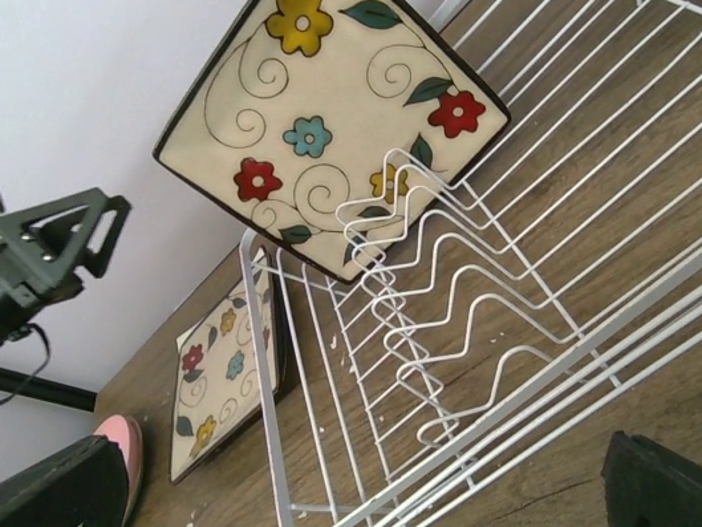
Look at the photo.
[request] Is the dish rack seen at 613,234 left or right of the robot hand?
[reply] right
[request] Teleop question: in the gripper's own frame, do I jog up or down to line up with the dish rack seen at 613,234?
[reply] down
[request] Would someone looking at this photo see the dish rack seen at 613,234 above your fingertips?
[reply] yes
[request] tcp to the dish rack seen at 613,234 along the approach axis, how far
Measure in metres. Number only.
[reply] 0.258
